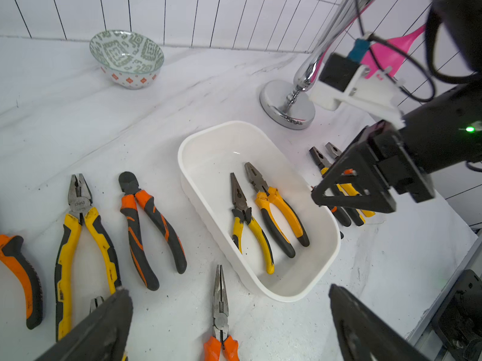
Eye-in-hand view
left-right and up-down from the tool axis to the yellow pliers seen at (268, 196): 7.4 cm right, then 9.1 cm down.
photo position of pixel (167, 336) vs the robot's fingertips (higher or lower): Lower.
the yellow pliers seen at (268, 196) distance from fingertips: 26.5 cm.
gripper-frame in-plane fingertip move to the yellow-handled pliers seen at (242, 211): 2.7 cm right, then 9.7 cm down.
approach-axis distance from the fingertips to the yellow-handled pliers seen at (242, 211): 20.3 cm.
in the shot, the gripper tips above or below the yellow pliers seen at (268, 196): Below.
